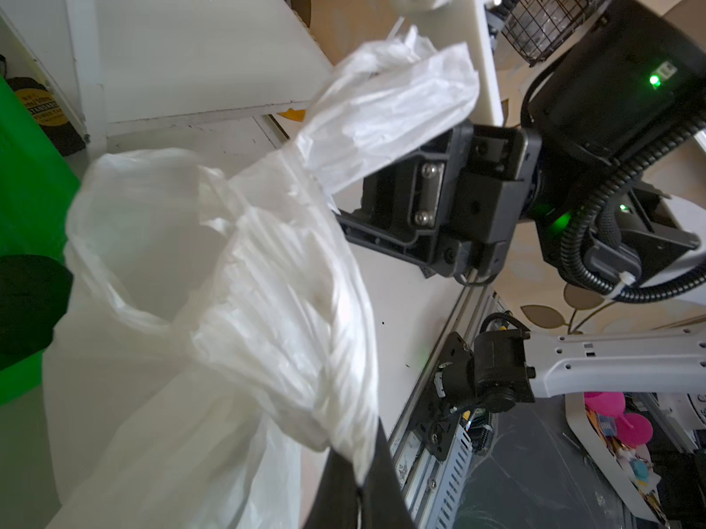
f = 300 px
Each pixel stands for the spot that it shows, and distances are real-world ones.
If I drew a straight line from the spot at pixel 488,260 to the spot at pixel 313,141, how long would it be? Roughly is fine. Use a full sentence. A straight line from the spot at pixel 488,260 to the spot at pixel 313,141 would be 101 mm long.
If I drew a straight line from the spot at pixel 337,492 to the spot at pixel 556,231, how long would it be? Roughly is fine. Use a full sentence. A straight line from the spot at pixel 337,492 to the spot at pixel 556,231 would be 200 mm long.
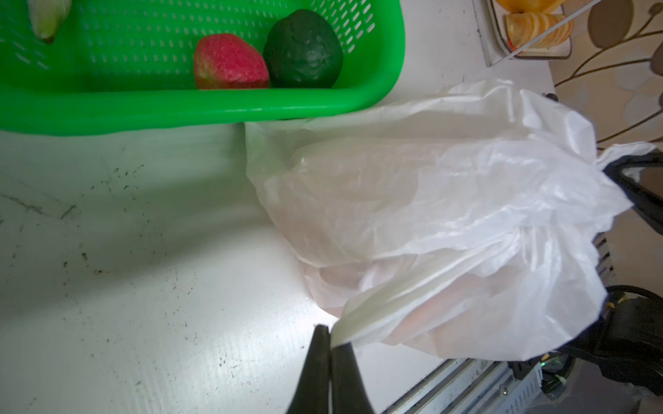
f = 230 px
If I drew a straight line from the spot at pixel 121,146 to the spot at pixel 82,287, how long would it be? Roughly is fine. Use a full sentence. A straight line from the spot at pixel 121,146 to the spot at pixel 82,287 would be 98 mm long.
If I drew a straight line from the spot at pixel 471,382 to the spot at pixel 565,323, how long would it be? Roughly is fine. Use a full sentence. A straight line from the spot at pixel 471,382 to the spot at pixel 565,323 would be 249 mm long.
